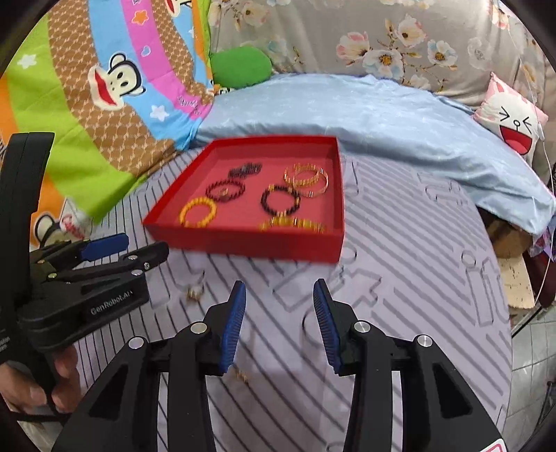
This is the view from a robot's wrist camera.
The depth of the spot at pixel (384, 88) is 74.8 cm.
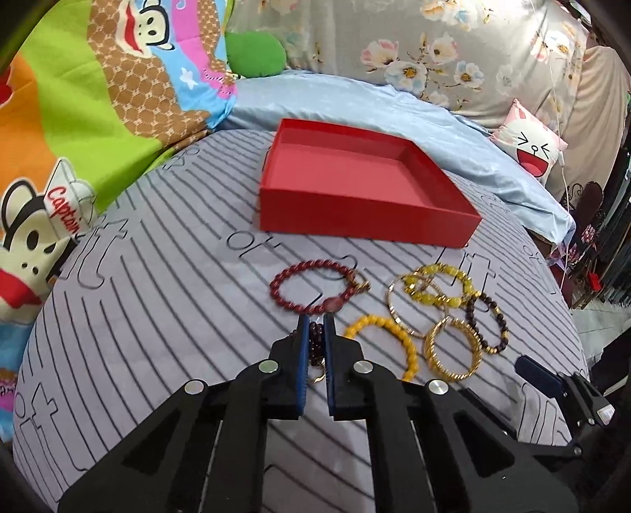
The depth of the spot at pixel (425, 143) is 47.0 cm.
